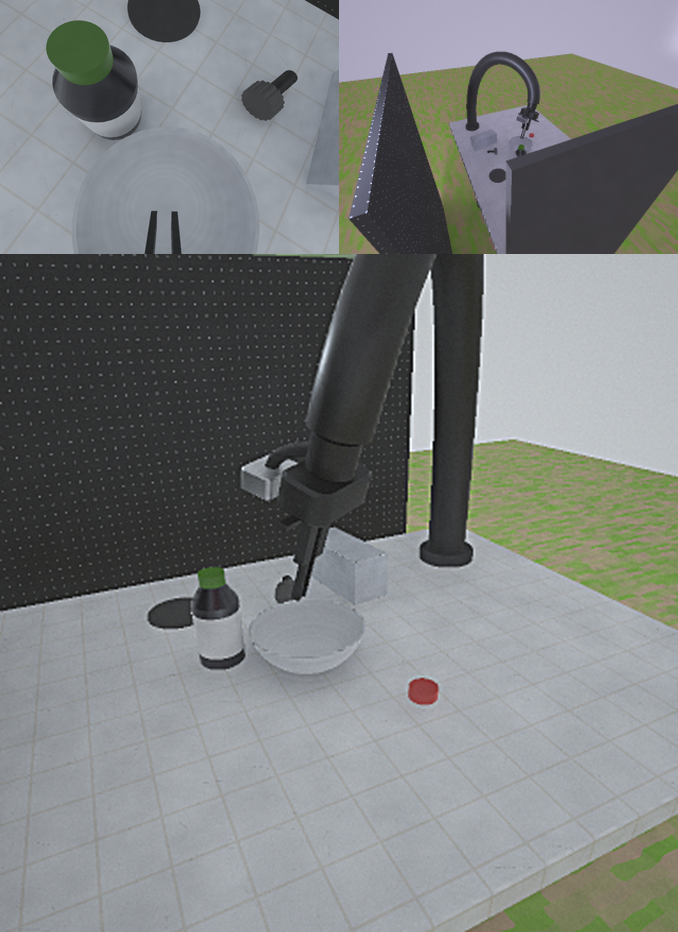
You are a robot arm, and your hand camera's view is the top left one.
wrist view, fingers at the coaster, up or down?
up

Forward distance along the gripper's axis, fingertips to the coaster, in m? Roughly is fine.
0.14

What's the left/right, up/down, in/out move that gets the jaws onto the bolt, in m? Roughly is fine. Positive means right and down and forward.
[0.09, -0.07, 0.08]

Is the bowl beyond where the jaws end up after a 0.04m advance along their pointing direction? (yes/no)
Yes.

